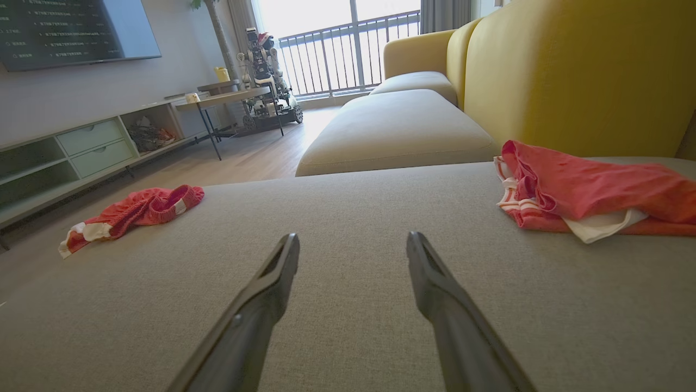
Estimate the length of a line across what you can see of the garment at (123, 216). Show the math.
Real size ~ 25.0 cm
Opposite edges: (67, 236), (201, 189)
Size in pixels = sqrt((201 - 67)**2 + (236 - 189)**2) = 142 px
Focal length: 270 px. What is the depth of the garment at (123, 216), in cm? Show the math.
Depth = focal length * real size / size in pixels = 270 * 25.0 / 142 = 47.5 cm
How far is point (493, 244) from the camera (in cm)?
27.2
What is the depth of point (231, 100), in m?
2.256
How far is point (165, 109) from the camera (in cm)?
235.8
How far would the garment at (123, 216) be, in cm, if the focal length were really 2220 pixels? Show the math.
Depth = focal length * real size / size in pixels = 2220 * 25.0 / 142 = 390.8 cm
